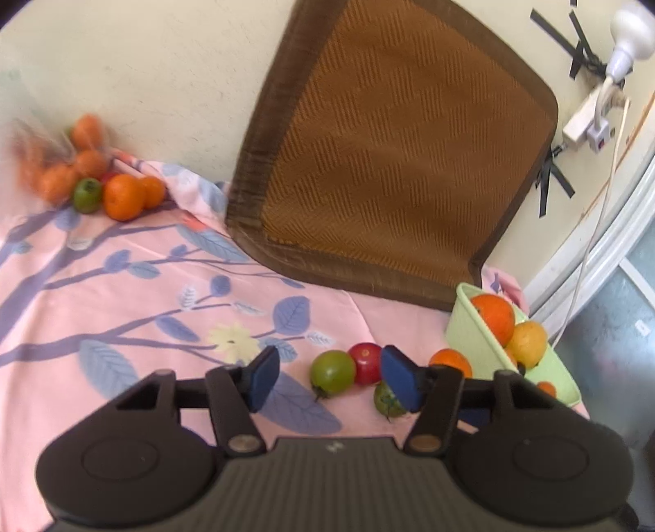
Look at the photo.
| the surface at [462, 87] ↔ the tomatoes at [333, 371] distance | 30.5 centimeters |
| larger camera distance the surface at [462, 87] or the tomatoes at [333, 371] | the surface at [462, 87] |
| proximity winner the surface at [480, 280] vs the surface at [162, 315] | the surface at [162, 315] |
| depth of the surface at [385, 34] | 20.8 centimeters |
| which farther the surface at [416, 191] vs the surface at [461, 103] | the surface at [416, 191] |
